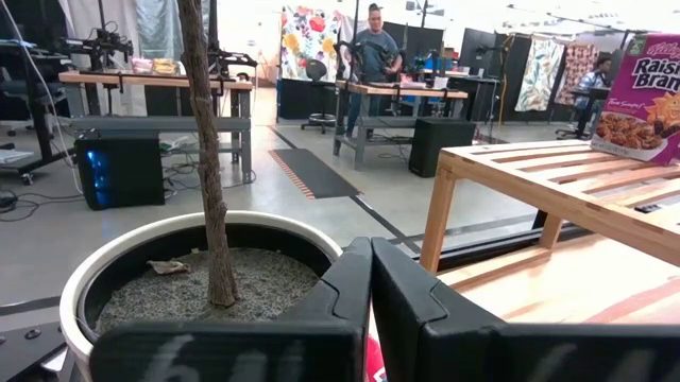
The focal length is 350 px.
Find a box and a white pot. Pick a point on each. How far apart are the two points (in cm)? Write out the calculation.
Box: pixel (639, 123), depth ≈ 33.3 cm
White pot: pixel (177, 223), depth ≈ 30.1 cm
Gap in the image plane ≈ 44.5 cm
Depth gap = 33.3 − 30.1 = 3.2 cm
Straight-line distance = √(gap in the image plane² + depth gap²) = √(44.5² + 3.2²) = 44.6 cm
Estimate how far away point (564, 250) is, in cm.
52.4
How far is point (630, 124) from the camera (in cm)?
33.7
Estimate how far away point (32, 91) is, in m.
2.571
